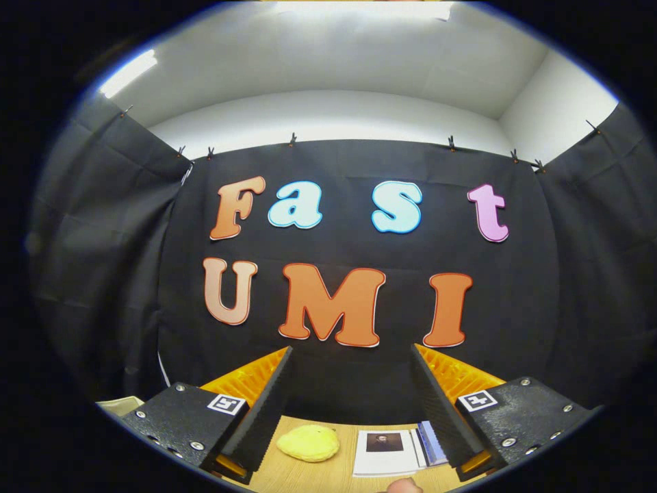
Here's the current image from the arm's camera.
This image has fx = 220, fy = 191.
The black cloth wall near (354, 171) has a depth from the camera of 0.946 m.
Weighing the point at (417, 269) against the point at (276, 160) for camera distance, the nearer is the point at (417, 269).
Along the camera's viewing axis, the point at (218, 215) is 0.997 m out.
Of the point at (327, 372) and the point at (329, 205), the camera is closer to the point at (327, 372).
